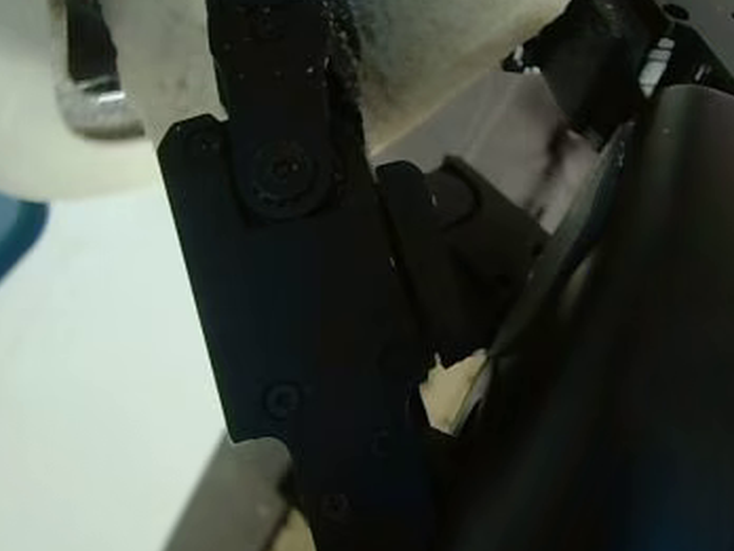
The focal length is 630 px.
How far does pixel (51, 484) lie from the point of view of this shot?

520 mm.

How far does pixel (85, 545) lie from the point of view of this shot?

606 mm.

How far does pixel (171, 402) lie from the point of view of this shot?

586 mm.

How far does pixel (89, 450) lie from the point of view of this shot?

532 mm.

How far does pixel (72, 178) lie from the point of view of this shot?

157 mm.

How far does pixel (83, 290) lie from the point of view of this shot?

429 mm.

